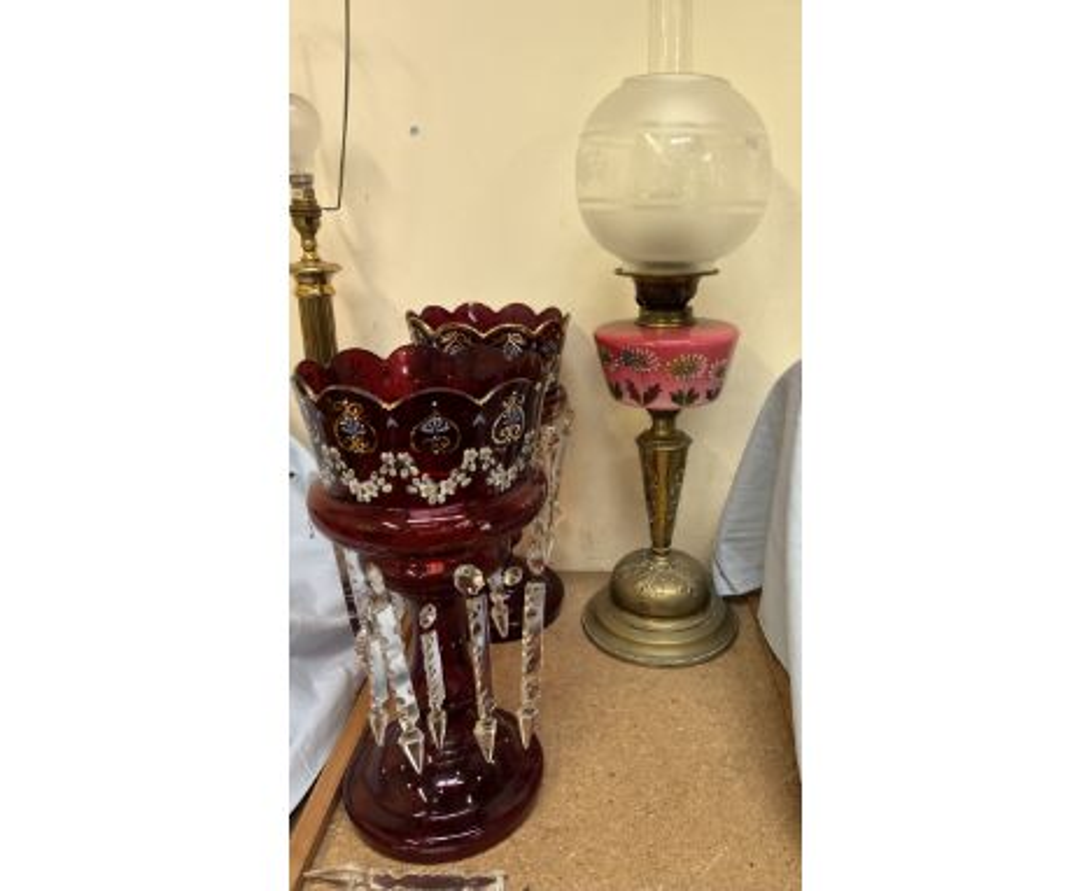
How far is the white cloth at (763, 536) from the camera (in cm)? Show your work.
Edge pixels: (797, 361), (797, 757)
Real size ≈ 39.1 cm
Size in the image = 757 − 361 = 396 px
Focal length ≈ 840 px
Distance from the camera = focal length × real size / size in the image = 840 × 39.1 / 396 = 82.9 cm
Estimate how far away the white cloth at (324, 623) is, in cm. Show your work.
Edge pixels: (296, 438), (296, 808)
Real size ≈ 33.8 cm
Size in the image = 808 − 438 = 370 px
Distance from the camera = focal length × real size / size in the image = 840 × 33.8 / 370 = 76.7 cm
